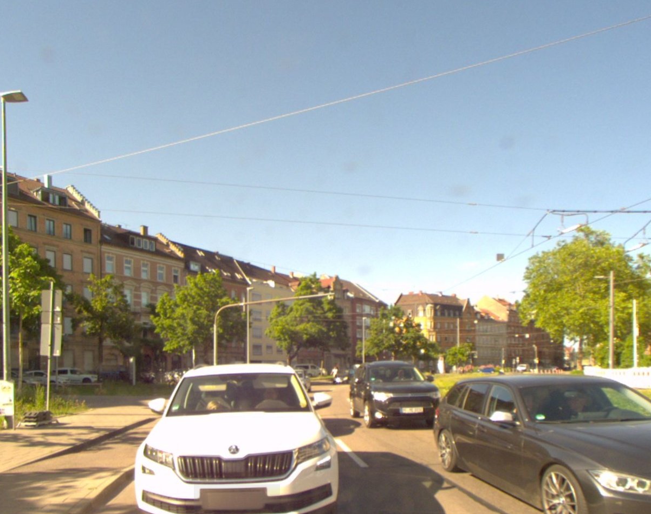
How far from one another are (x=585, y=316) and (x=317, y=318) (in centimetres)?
3108

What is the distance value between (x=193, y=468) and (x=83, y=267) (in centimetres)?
5537

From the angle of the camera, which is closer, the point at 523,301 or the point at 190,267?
the point at 523,301

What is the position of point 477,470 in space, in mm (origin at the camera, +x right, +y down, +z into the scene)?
(1848, 2586, 5867)

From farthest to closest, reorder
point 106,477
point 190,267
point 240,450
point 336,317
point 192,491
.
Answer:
point 190,267 > point 336,317 > point 106,477 > point 240,450 > point 192,491

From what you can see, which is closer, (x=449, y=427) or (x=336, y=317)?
(x=449, y=427)

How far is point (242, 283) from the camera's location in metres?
76.3

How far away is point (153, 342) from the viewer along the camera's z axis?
57457 mm

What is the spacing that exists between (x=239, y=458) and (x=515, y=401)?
3.43 meters

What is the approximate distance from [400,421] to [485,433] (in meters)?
5.67

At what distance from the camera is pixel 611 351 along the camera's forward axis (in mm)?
44450

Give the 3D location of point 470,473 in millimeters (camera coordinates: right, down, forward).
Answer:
(1797, 2683, 5987)

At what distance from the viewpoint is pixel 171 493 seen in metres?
3.52

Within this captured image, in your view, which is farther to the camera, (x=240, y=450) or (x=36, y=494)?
(x=36, y=494)

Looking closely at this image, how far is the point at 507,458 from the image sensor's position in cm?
513

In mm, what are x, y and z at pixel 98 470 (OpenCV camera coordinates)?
(-3844, 3532, 7369)

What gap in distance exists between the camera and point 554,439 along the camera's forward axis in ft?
16.0

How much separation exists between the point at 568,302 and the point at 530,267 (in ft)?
21.4

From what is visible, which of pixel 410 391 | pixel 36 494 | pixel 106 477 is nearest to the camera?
pixel 36 494

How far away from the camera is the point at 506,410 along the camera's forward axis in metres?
6.14

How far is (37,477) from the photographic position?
21.8ft

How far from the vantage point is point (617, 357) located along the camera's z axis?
43992 millimetres

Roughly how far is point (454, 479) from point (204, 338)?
1560 inches
